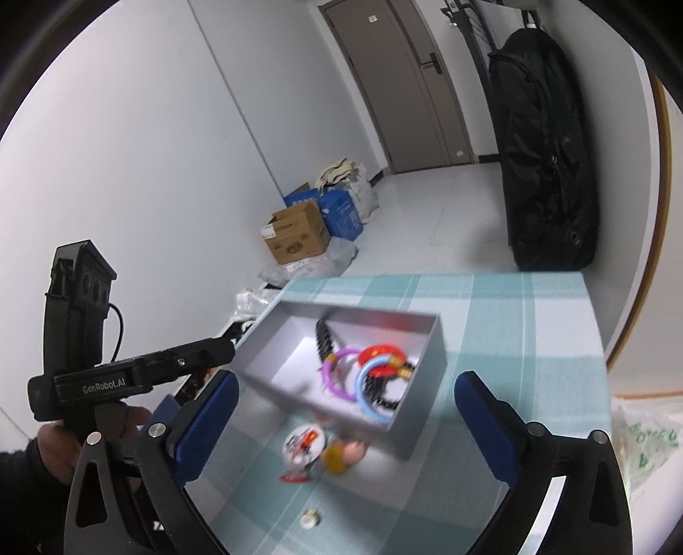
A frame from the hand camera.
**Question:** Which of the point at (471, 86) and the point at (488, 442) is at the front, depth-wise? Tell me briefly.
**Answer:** the point at (488, 442)

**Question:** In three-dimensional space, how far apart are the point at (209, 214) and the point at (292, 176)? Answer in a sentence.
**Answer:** It's about 610 mm.

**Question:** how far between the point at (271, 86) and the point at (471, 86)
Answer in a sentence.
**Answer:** I'd say 1576 mm.

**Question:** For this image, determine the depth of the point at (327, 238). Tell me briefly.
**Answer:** Roughly 1276 mm.

